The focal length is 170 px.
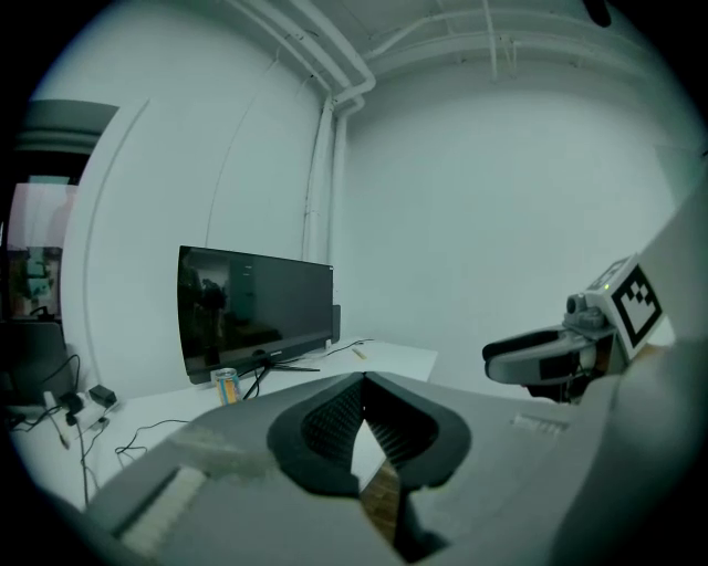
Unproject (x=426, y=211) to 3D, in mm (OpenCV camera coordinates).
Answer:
(443, -474, 975)

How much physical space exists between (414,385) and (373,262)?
3.567ft

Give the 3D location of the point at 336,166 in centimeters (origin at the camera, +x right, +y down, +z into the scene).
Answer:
(-15.4, -89.7, 109.3)

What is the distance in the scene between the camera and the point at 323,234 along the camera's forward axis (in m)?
1.066

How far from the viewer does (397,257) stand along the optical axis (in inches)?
41.91

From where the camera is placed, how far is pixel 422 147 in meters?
0.972

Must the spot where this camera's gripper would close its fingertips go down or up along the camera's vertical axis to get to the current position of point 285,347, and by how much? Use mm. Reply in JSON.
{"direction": "down", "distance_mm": 187}

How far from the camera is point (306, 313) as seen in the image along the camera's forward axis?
0.678 m

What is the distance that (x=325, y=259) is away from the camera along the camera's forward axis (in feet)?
3.549

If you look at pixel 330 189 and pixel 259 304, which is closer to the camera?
pixel 259 304

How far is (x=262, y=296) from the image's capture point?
523 mm

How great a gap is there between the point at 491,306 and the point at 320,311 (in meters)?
0.924

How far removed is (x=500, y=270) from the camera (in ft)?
2.513

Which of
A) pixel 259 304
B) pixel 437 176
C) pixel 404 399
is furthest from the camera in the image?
pixel 437 176

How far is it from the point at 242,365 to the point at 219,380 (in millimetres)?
278

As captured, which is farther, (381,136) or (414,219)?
(381,136)

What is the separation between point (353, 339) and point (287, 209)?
0.911 metres

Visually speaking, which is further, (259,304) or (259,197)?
(259,197)

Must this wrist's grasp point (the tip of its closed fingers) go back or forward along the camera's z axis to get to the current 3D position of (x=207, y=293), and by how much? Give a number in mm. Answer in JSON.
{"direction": "forward", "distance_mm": 268}

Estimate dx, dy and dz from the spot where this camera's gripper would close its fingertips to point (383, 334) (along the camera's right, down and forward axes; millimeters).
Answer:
(168, 280, 987)

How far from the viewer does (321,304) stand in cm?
74.7

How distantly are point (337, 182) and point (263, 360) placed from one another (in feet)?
3.874

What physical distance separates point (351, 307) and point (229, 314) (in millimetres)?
865

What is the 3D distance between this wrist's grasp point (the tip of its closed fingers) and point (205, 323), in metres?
0.512

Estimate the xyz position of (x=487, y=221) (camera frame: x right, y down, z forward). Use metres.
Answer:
(0.759, -0.374, 0.797)

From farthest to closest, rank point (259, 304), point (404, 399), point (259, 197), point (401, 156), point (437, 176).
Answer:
point (401, 156)
point (437, 176)
point (259, 197)
point (259, 304)
point (404, 399)

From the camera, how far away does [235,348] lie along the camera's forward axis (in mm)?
436
